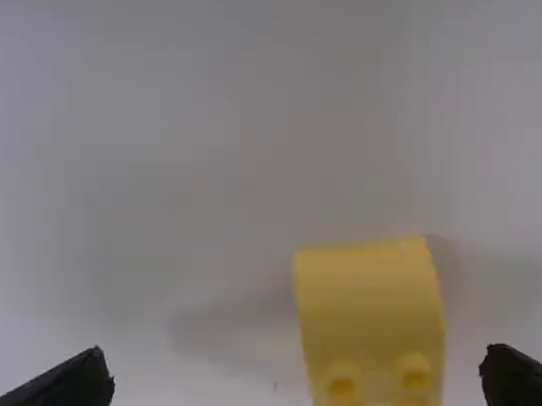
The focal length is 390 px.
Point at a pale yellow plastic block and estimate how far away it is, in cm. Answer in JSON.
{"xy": [362, 396], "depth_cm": 8.6}
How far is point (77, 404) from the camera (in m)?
0.081
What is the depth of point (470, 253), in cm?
10.4
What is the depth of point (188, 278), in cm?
10.9
